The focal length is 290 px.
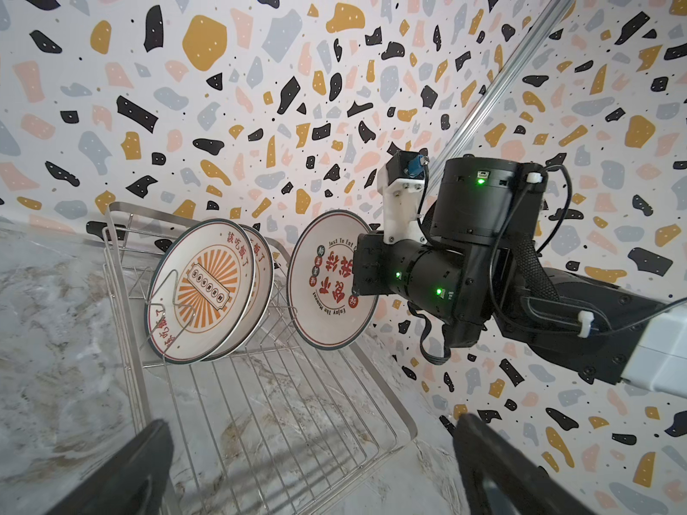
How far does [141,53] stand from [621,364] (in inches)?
22.12

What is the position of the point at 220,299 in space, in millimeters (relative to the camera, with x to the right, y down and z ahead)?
(-146, 47, 325)

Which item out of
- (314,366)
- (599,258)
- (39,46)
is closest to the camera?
(39,46)

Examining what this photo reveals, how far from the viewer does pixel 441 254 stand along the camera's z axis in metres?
0.261

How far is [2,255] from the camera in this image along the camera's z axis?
309mm

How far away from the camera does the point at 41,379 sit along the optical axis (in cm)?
24.6

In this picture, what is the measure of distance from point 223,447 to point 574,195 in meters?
0.775

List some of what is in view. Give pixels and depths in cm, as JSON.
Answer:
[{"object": "red-lettered plate", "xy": [324, 286], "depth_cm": 44.7}]

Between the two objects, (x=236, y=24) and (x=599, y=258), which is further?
(x=599, y=258)

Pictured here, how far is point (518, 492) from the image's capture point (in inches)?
2.71

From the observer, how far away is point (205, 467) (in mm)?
282

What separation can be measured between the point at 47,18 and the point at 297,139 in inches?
14.12

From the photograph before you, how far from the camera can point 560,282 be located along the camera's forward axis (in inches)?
8.54

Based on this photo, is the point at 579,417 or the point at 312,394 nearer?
the point at 312,394

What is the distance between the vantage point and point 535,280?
0.703 feet

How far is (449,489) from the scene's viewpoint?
493mm

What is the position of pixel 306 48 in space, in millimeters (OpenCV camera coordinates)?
(-63, -321, 481)

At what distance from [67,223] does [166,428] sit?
504mm
